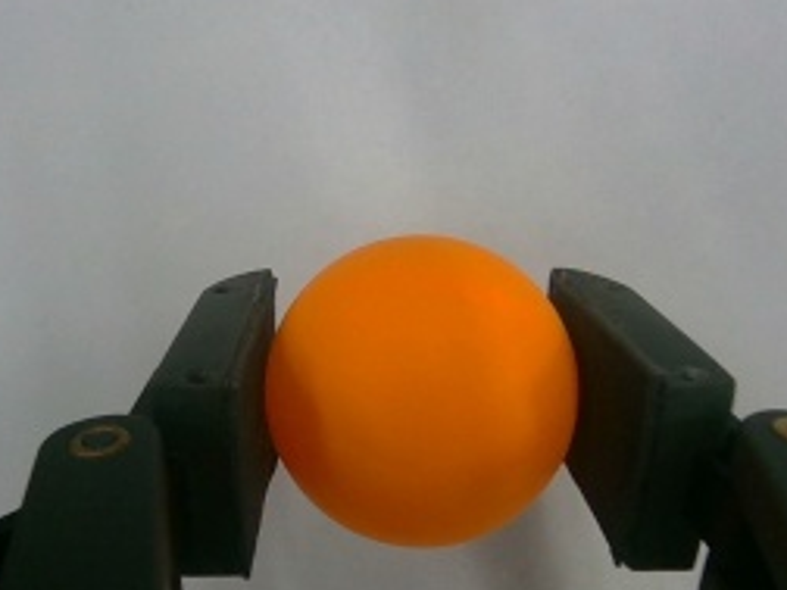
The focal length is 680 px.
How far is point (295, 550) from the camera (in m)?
0.134
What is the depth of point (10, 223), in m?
0.155
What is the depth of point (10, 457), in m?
0.145
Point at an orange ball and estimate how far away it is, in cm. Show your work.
Position in the image: (423, 363)
Edges: (267, 391), (576, 391)
Size in pixels = 576 − 267 = 309 px
Real size ≈ 4.2 cm
Distance = focal length × real size ÷ size in pixels = 680 × 4.2 ÷ 309 = 9.2 cm
